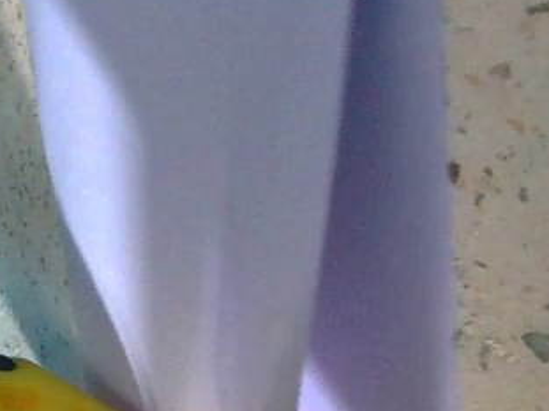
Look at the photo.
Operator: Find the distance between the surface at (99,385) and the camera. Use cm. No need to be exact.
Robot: 15
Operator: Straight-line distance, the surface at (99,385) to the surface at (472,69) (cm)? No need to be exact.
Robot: 11
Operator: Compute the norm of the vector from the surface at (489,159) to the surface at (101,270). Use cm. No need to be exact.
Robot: 9
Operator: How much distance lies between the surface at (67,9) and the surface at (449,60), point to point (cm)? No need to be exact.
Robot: 9
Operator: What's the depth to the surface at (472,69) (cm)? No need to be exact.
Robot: 8
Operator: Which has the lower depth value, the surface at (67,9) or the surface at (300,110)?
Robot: surface at (300,110)
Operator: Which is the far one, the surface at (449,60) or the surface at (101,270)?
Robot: surface at (101,270)
